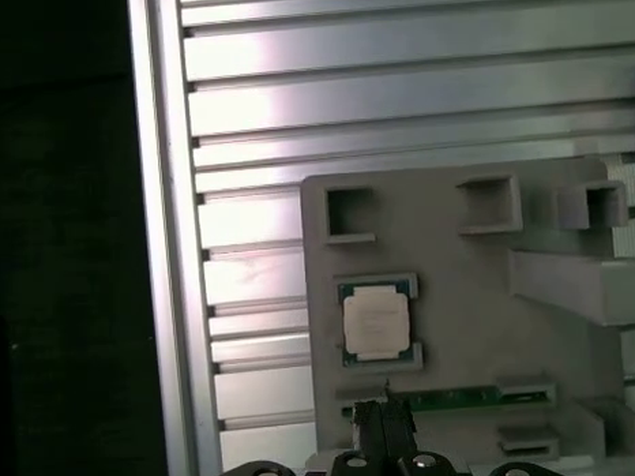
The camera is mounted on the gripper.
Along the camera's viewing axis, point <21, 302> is 1240mm out.
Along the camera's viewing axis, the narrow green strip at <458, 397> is 363mm out.
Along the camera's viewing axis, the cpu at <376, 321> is 360mm out.
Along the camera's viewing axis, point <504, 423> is 374mm out.
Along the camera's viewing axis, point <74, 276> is 1231mm out.
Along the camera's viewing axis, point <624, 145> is 373mm out.
